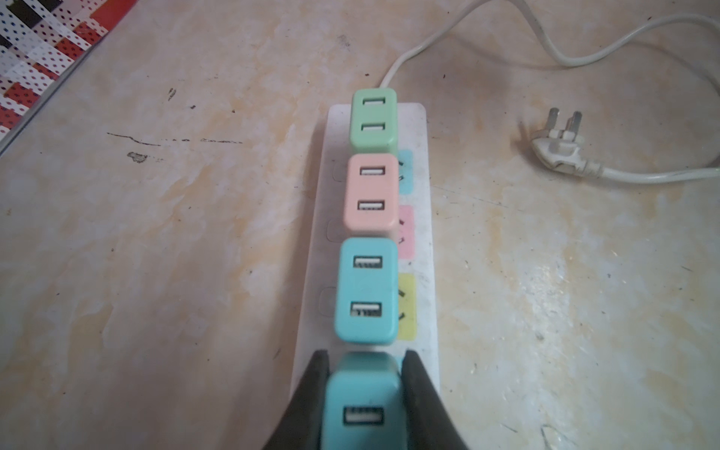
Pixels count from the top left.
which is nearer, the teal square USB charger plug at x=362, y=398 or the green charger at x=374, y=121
Going with the teal square USB charger plug.
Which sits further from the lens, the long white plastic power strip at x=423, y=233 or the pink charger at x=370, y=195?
The long white plastic power strip is the farther one.
